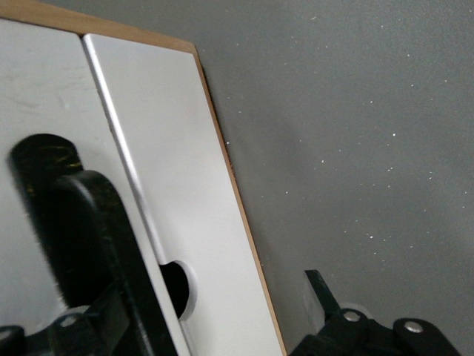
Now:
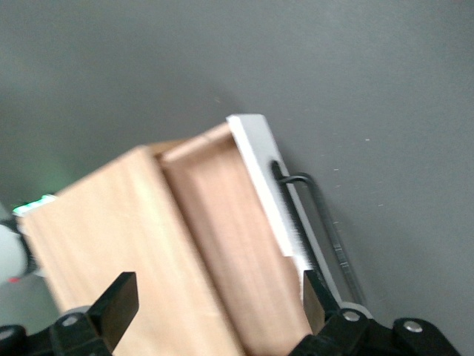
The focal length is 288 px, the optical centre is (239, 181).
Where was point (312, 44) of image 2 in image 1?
out of view
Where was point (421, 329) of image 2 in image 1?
on the gripper
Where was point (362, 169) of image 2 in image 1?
[448, 139]
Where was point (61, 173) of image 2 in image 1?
out of view
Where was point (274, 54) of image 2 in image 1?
out of view
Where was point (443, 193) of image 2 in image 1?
out of view
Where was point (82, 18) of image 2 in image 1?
out of view
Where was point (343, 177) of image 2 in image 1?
[401, 151]
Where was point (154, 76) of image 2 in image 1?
out of view
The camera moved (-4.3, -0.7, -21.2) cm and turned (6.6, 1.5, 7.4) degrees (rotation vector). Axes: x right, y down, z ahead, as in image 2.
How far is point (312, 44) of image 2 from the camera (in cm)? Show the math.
Same point in image 1: out of view, so can't triangulate
Depth by eye ≈ 40.0 cm
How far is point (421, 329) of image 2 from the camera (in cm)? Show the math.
Same point in image 1: it moves with the camera, so can't triangulate
Depth by eye ≈ 9.4 cm
